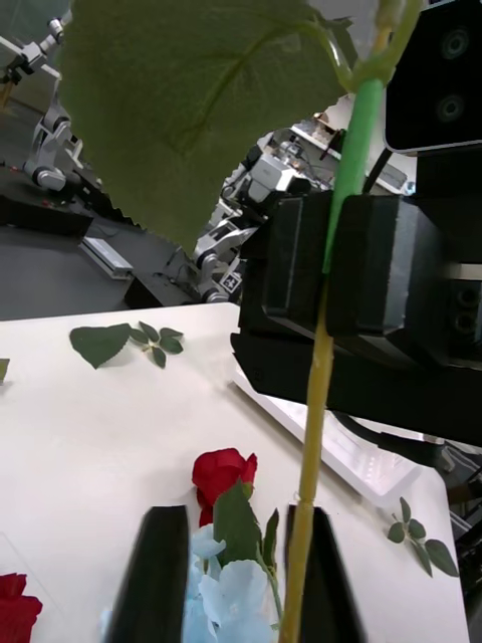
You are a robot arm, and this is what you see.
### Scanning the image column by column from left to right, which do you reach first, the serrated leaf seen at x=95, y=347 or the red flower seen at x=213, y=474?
The serrated leaf

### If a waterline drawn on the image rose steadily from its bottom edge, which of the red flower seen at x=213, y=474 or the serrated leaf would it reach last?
The serrated leaf

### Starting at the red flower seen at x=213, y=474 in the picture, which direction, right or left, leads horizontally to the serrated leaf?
Left

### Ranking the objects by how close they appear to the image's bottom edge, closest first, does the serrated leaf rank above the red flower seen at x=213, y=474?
No

